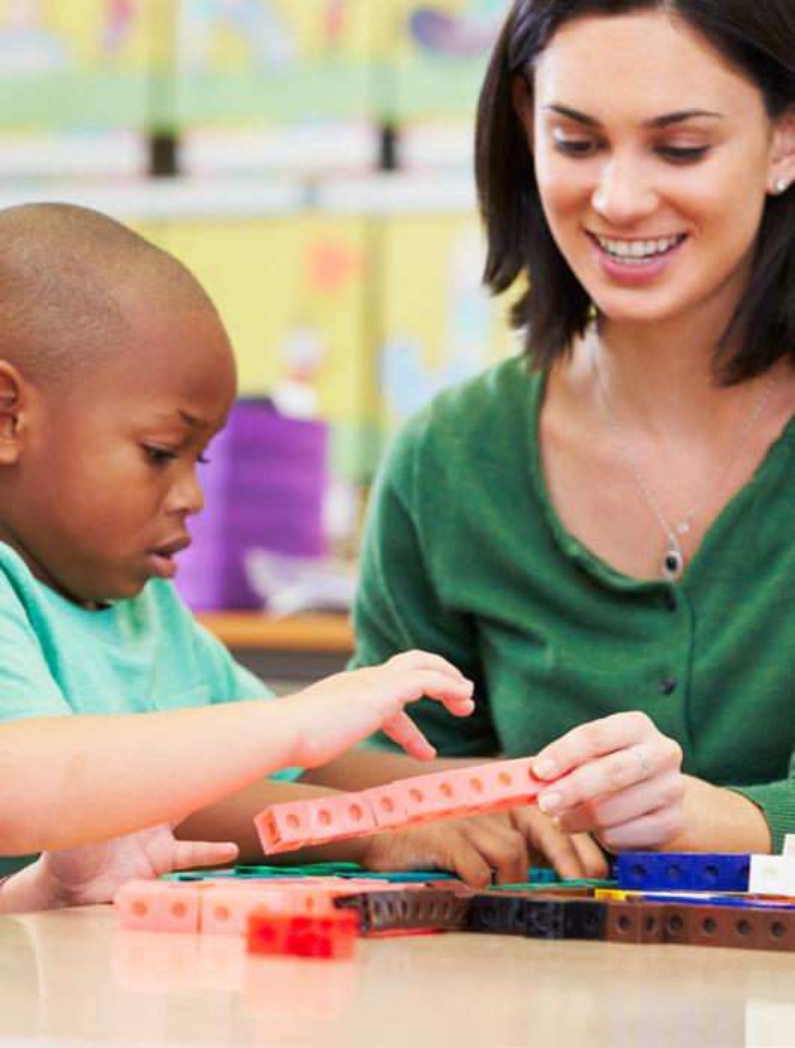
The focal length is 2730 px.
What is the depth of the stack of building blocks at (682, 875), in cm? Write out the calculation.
Edges: (615, 871), (749, 874)
True span: about 8.1 cm
Span in pixels = sqrt((749 - 615)^2 + (874 - 871)^2) = 134 px
Distance = focal length * true span / span in pixels = 2730 * 8.1 / 134 = 165.0 cm
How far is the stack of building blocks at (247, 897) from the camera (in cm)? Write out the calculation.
Edges: (120, 891), (421, 889)
True span: about 15.0 cm
Span in pixels = sqrt((421 - 120)^2 + (891 - 889)^2) = 301 px
Distance = focal length * true span / span in pixels = 2730 * 15.0 / 301 = 136.0 cm
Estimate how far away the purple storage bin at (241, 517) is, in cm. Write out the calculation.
Edges: (267, 398), (222, 610)
True span: about 35.0 cm
Span in pixels = sqrt((267 - 222)^2 + (610 - 398)^2) = 217 px
Distance = focal length * true span / span in pixels = 2730 * 35.0 / 217 = 440.3 cm
